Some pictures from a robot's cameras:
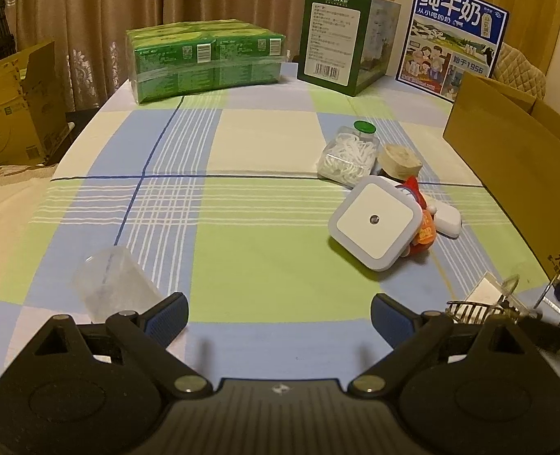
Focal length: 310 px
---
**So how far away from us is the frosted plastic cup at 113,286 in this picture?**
211 mm

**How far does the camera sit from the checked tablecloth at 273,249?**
257 mm

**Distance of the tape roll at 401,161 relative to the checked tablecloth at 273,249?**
178 mm

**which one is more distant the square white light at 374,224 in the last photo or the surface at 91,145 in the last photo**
The surface at 91,145 in the last photo

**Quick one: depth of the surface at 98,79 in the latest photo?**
1278 mm

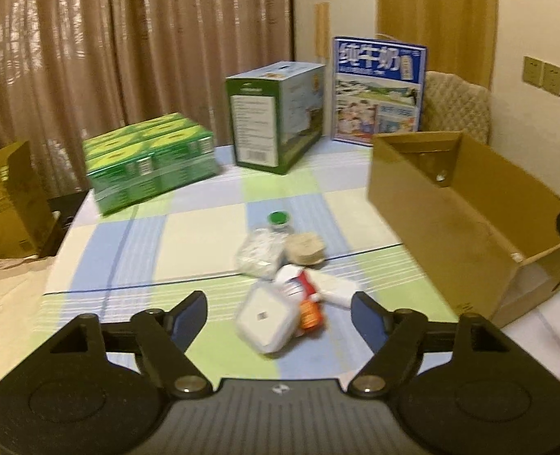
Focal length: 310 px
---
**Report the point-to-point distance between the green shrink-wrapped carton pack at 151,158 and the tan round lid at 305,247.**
345 mm

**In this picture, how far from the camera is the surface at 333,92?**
713 mm

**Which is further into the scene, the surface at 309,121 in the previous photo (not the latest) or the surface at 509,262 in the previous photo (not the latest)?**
The surface at 309,121 in the previous photo (not the latest)

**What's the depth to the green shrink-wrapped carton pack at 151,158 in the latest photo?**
537 mm

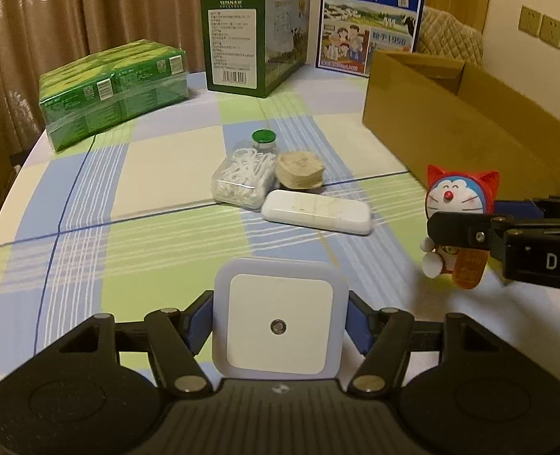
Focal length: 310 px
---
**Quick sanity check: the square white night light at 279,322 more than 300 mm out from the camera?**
No

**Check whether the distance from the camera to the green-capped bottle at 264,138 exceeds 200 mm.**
Yes

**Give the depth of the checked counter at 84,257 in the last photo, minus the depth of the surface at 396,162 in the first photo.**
-43 mm

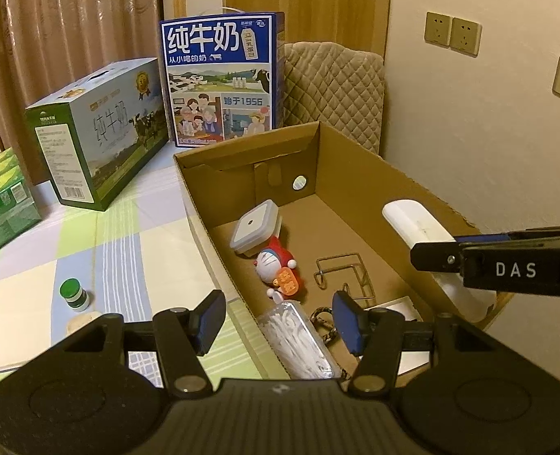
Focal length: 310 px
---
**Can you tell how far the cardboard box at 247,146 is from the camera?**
382 mm

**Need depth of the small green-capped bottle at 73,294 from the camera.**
303 mm

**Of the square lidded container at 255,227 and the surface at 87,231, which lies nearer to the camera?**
The square lidded container at 255,227

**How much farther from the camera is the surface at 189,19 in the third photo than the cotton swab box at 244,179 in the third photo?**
805 mm

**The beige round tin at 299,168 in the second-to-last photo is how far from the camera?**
318 mm

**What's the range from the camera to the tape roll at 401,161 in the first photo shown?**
316 mm

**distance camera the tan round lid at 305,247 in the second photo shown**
406 mm

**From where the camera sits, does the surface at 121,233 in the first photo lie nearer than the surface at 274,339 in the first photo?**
No

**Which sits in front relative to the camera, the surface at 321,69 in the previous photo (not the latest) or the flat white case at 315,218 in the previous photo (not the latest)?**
The flat white case at 315,218 in the previous photo (not the latest)

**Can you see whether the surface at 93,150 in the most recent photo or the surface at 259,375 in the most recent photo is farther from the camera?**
The surface at 93,150 in the most recent photo

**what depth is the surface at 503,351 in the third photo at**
62 mm

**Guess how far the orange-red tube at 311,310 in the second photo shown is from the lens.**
317 mm

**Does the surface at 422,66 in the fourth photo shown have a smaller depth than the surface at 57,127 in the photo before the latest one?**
No

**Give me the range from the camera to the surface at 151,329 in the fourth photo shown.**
91 mm

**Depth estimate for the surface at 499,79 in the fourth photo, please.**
519 mm

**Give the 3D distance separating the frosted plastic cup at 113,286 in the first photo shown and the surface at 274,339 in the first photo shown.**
130 mm

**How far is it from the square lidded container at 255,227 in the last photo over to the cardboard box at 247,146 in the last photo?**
106 mm

